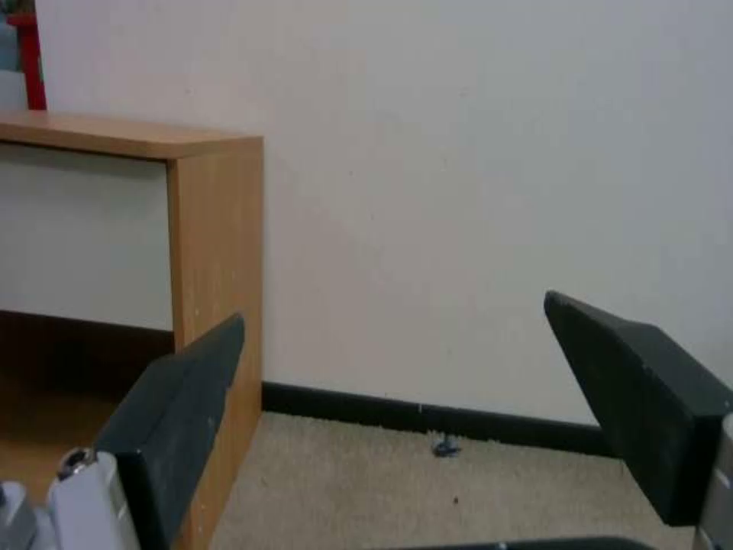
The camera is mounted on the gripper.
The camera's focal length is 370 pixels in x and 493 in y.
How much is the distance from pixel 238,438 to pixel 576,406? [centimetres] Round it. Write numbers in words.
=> Seventy-three centimetres.
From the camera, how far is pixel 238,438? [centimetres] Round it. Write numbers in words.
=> Sixty-nine centimetres.
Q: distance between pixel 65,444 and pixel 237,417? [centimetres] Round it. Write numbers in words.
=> Twenty-eight centimetres.
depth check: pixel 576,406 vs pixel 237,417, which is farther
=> Pixel 576,406.
